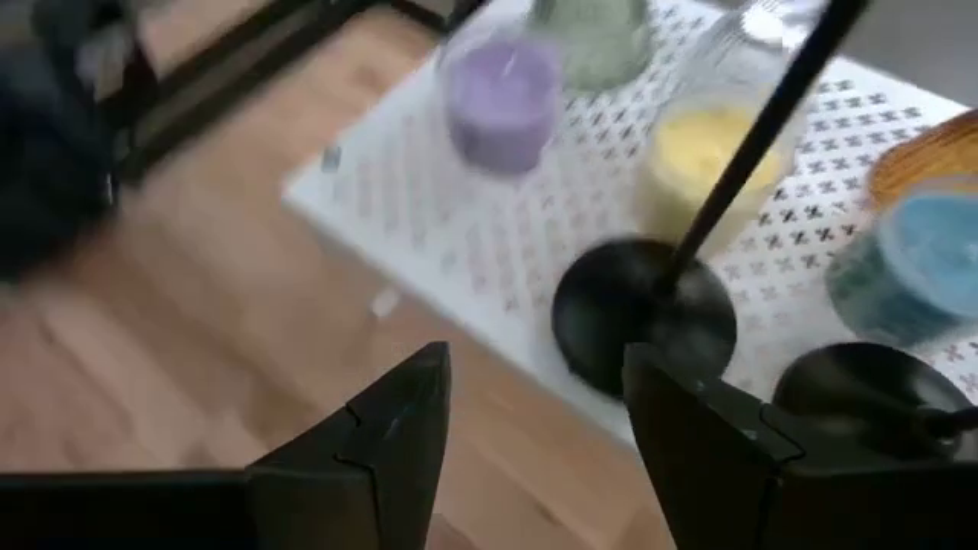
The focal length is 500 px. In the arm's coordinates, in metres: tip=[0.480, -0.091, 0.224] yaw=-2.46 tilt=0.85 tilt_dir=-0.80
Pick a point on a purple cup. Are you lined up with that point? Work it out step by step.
Purple cup: pixel (501, 93)
Going straight down, the gripper lands at: (551, 478)
Gap right in the picture ≈ -0.013 m
Gap up in the picture ≈ 0.128 m
Picture right, in the arm's axes = (cos(yaw), sin(yaw)) = (cos(-2.46), sin(-2.46)) = (-0.777, -0.630)
Picture up, in the arm's axes = (-sin(yaw), cos(yaw)) = (0.630, -0.777)
Move = gap right × picture right + gap up × picture up = -0.013 × (-0.777, -0.630) + 0.128 × (0.630, -0.777) = (0.091, -0.091) m
Target = tip + move = (0.480, -0.091) + (0.091, -0.091) = (0.571, -0.182) m
Distance to move = √(0.091² + (-0.091)²) = 0.129 m
Lined up (within 0.02 m)? 0.129 ≥ 0.02, so no
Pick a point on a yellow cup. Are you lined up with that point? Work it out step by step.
Yellow cup: pixel (696, 161)
Going straight down, the gripper lands at: (551, 478)
Gap right in the picture ≈ 0.059 m
Gap up in the picture ≈ 0.090 m
Picture right, in the arm's axes = (cos(yaw), sin(yaw)) = (cos(-2.46), sin(-2.46)) = (-0.777, -0.630)
Picture up, in the arm's axes = (-sin(yaw), cos(yaw)) = (0.630, -0.777)
Move = gap right × picture right + gap up × picture up = 0.059 × (-0.777, -0.630) + 0.090 × (0.630, -0.777) = (0.011, -0.107) m
Target = tip + move = (0.480, -0.091) + (0.011, -0.107) = (0.491, -0.198) m
Distance to move = √(0.011² + (-0.107)²) = 0.108 m
Lined up (within 0.02 m)? 0.108 ≥ 0.02, so no
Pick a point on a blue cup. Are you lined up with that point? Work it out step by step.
Blue cup: pixel (917, 268)
Going straight down, the gripper lands at: (551, 478)
Gap right in the picture ≈ 0.122 m
Gap up in the picture ≈ 0.044 m
Picture right, in the arm's axes = (cos(yaw), sin(yaw)) = (cos(-2.46), sin(-2.46)) = (-0.777, -0.630)
Picture up, in the arm's axes = (-sin(yaw), cos(yaw)) = (0.630, -0.777)
Move = gap right × picture right + gap up × picture up = 0.122 × (-0.777, -0.630) + 0.044 × (0.630, -0.777) = (-0.067, -0.111) m
Target = tip + move = (0.480, -0.091) + (-0.067, -0.111) = (0.413, -0.202) m
Distance to move = √((-0.067)² + (-0.111)²) = 0.130 m
Lined up (within 0.02 m)? 0.130 ≥ 0.02, so no
